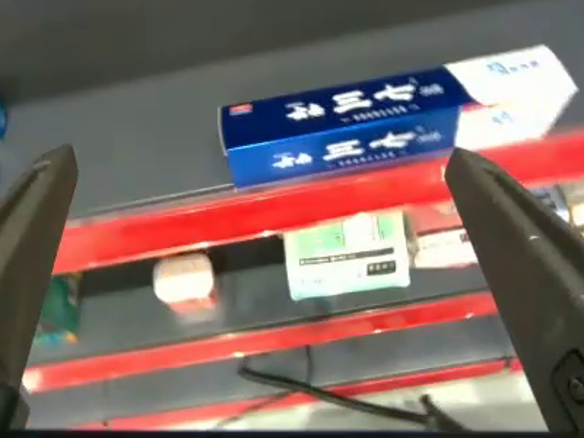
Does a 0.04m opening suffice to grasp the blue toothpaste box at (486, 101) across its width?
nope

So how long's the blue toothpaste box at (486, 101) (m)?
approximately 0.22m

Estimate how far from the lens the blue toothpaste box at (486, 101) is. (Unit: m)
approximately 0.30m

